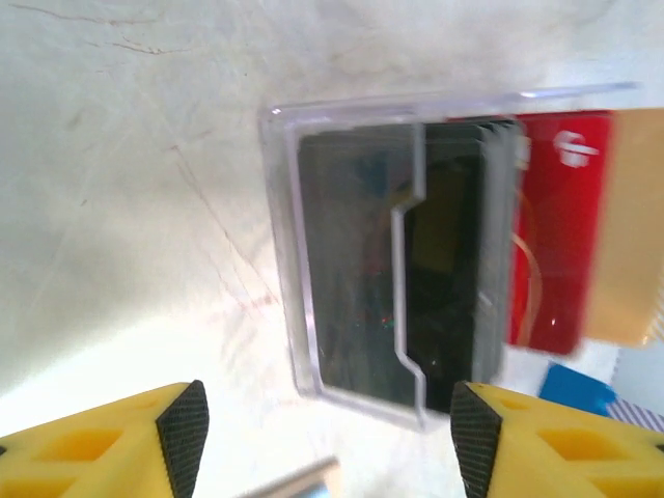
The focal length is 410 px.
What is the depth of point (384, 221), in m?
0.116
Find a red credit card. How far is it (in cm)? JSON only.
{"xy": [563, 178], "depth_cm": 13.0}
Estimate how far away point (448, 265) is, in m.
0.112
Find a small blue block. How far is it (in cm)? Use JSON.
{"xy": [568, 388], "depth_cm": 31.2}
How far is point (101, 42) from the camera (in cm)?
9.4
